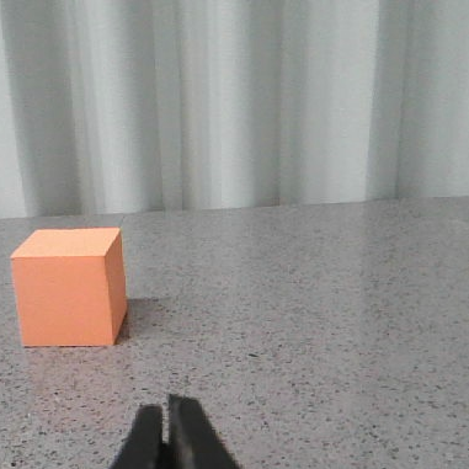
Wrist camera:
Checking: how far is the orange cube near <68, 271> from my camera right now?
[A] 0.21 m
[B] 0.37 m
[B]
Give me the width of the orange cube near <68, 271>, please.
[A] 0.05 m
[B] 0.03 m
[C] 0.07 m
[D] 0.11 m
[C]
